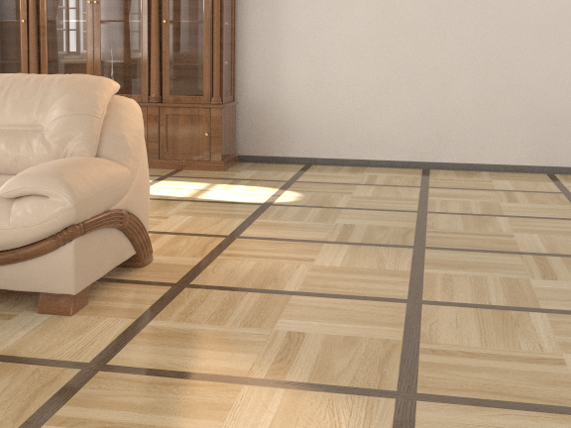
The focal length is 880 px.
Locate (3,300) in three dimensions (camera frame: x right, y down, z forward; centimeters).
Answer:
(-115, 35, 356)

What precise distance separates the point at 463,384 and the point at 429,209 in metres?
2.97

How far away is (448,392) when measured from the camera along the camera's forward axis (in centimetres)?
275

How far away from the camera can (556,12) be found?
7142mm

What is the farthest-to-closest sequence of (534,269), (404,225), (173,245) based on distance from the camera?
(404,225) → (173,245) → (534,269)

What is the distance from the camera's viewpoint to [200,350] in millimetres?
3055

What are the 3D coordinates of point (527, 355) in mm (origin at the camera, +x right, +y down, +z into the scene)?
(825, 479, 3090)

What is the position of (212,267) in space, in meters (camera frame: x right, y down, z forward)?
(-0.35, 0.25, 4.17)

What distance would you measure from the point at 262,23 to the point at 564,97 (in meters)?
2.59

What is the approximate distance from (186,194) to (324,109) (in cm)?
198

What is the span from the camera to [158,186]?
6.41 metres

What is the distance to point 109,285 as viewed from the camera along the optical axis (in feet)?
12.5

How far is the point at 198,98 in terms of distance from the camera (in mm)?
7191

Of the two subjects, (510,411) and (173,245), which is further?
(173,245)

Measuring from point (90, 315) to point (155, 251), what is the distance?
1.08 metres

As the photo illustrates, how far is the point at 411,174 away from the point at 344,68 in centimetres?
111

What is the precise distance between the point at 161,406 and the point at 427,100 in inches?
210

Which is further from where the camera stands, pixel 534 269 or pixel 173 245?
pixel 173 245

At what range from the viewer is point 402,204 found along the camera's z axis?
5.87m

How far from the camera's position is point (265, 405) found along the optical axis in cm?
261

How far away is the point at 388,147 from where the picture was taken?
757 cm

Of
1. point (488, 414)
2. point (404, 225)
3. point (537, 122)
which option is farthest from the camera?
point (537, 122)

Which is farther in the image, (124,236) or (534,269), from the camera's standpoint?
(534,269)
